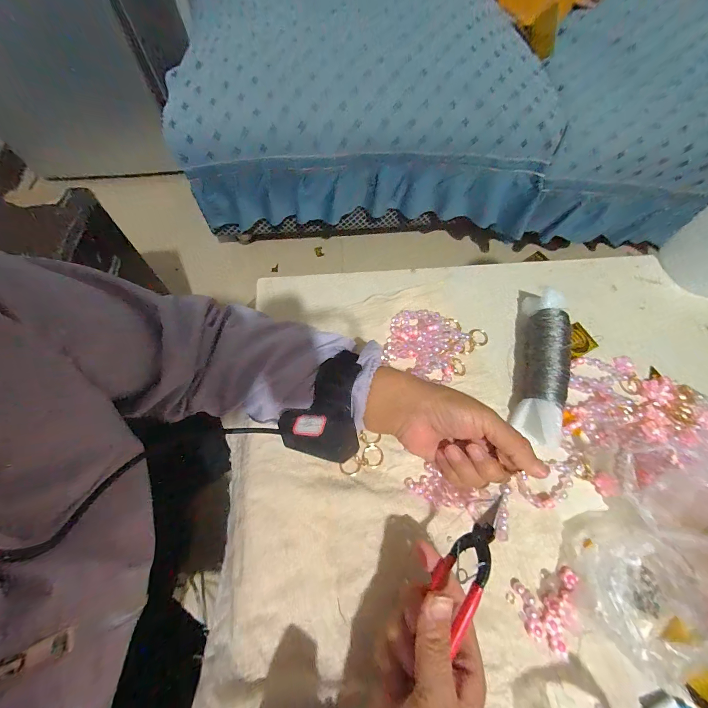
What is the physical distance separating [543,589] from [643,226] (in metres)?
1.15

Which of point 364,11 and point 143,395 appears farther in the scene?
point 364,11

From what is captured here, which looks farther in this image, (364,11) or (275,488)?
(364,11)

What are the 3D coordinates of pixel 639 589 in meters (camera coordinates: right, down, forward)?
(0.267, 0.220, 0.291)

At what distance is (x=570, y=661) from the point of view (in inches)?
10.46

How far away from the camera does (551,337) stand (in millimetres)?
345

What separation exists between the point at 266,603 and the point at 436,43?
3.398 feet

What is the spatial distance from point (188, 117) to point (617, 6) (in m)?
1.13

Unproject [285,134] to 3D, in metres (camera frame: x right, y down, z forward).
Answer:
(-0.155, -0.496, 0.705)

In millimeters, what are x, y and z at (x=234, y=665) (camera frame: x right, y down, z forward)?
(-102, 265, 265)

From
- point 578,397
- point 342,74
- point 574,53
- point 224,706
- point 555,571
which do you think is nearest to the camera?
point 224,706

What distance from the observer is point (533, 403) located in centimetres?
32.9

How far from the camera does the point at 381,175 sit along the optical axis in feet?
2.68

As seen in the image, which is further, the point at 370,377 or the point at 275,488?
the point at 275,488

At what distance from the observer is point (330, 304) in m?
0.41

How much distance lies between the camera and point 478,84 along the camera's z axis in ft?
2.33

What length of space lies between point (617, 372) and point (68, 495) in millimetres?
523

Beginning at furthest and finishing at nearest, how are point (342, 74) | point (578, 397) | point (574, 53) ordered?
point (574, 53)
point (342, 74)
point (578, 397)

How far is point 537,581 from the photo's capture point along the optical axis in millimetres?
290

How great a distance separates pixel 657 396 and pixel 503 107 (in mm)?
719

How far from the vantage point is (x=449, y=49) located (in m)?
0.70

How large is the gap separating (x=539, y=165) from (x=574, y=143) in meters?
0.08

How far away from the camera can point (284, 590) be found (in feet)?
0.94
